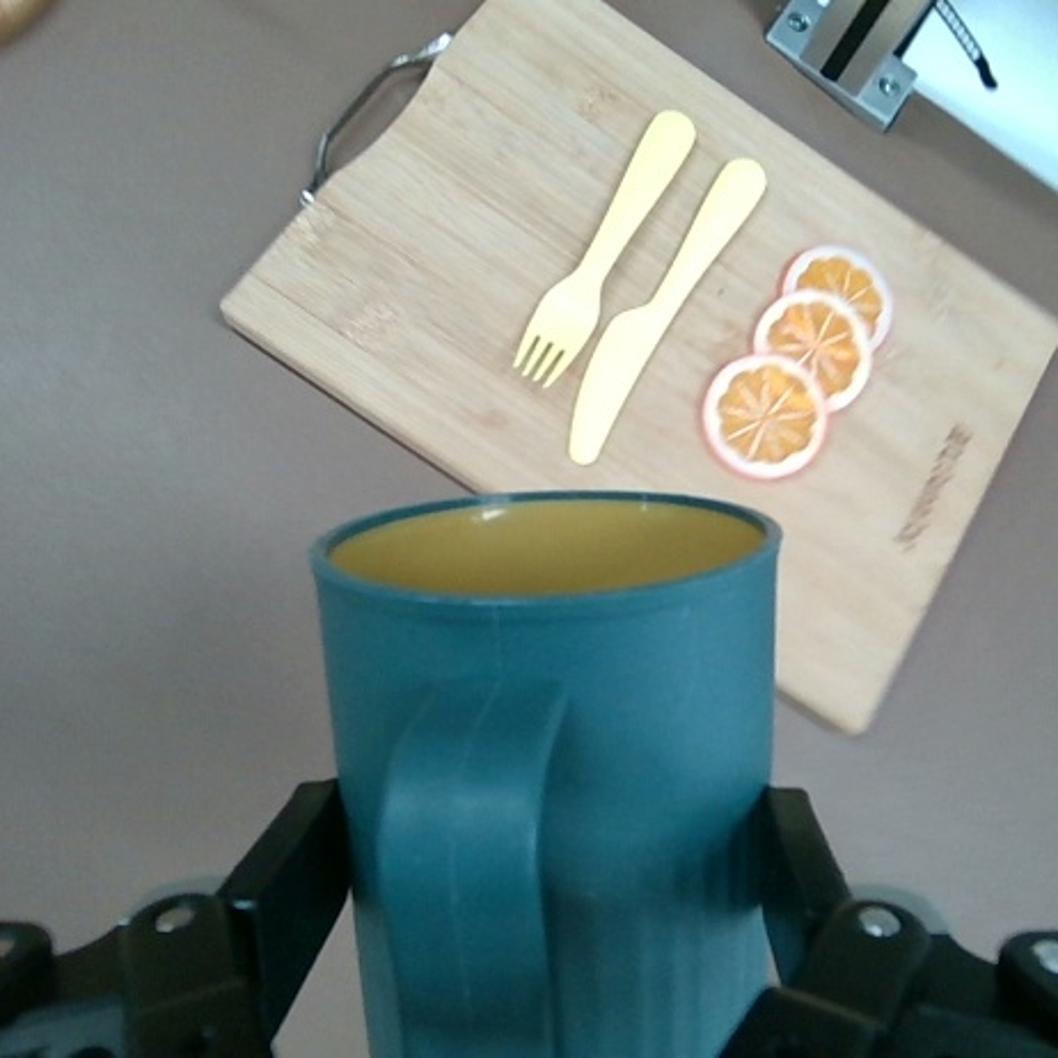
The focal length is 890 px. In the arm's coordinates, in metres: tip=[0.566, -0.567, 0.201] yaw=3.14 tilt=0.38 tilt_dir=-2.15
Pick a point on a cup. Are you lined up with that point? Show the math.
Cup: at (550, 761)
Going straight down, the gripper lands at: (551, 854)
Offset right in the image ≈ -0.007 m
Offset up in the image ≈ 0.018 m
Image right, in the arm's axes = (cos(yaw), sin(yaw)) = (cos(3.14), sin(3.14)) = (-1.000, 0.002)
Image up, in the arm's axes = (-sin(yaw), cos(yaw)) = (-0.002, -1.000)
Move = offset right · image right + offset up · image up = -0.007 · (-1.000, 0.002) + 0.018 · (-0.002, -1.000) = (0.007, -0.018) m
Goal = tip + move = (0.566, -0.567) + (0.007, -0.018) = (0.573, -0.585) m
Distance to move = √(0.007² + (-0.018)²) = 0.019 m
Lined up (within 0.02 m)? 0.019 < 0.02, so yes
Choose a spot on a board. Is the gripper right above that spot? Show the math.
Board: at (440, 211)
Going straight down, the gripper lands at: (551, 854)
Offset right in the image ≈ -0.020 m
Offset up in the image ≈ 0.247 m
Image right, in the arm's axes = (cos(yaw), sin(yaw)) = (cos(3.14), sin(3.14)) = (-1.000, 0.002)
Image up, in the arm's axes = (-sin(yaw), cos(yaw)) = (-0.002, -1.000)
Move = offset right · image right + offset up · image up = -0.020 · (-1.000, 0.002) + 0.247 · (-0.002, -1.000) = (0.020, -0.247) m
Goal = tip + move = (0.566, -0.567) + (0.020, -0.247) = (0.586, -0.814) m
Distance to move = √(0.020² + (-0.247)²) = 0.248 m
Lined up (within 0.02 m)? 0.248 ≥ 0.02, so no
